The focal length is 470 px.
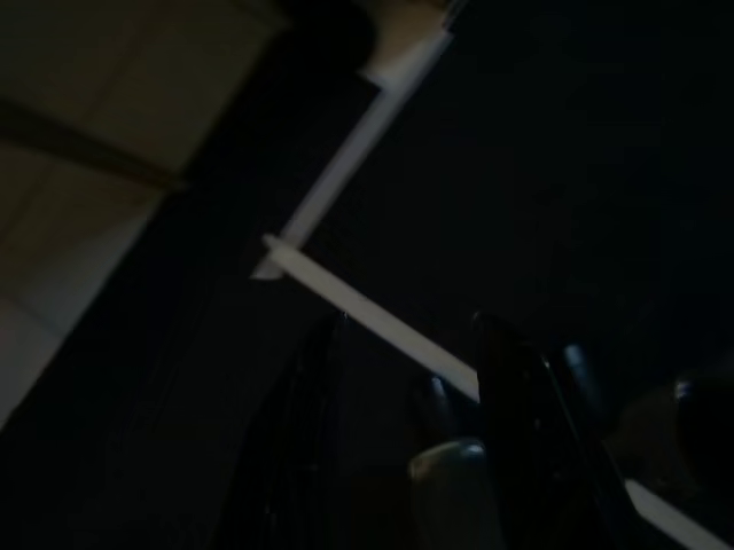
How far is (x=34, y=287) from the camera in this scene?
0.724 metres

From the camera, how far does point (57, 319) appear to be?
2.322ft

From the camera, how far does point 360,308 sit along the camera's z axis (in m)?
0.648

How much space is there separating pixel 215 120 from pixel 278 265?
0.817ft

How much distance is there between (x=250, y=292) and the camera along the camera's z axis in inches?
26.12

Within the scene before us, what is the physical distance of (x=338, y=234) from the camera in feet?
2.174

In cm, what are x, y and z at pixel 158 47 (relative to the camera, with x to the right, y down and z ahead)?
(-33.9, -36.4, 75.3)

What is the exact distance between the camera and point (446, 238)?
0.655 m

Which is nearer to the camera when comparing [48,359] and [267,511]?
[267,511]

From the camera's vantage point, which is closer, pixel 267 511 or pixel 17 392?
pixel 267 511

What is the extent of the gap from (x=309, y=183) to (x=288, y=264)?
4.71 inches

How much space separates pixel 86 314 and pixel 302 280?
0.336m

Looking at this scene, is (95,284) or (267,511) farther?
(95,284)

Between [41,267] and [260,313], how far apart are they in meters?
0.371

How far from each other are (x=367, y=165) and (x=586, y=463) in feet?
2.071

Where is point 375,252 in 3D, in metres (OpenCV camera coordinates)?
(0.008, -0.029, 0.657)

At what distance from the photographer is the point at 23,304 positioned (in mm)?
720

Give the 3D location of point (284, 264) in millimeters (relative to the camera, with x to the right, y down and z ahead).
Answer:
(-119, -13, 663)

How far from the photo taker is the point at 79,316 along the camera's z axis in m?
0.702

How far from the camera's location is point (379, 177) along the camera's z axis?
2.195 ft

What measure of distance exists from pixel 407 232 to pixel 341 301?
0.441 feet
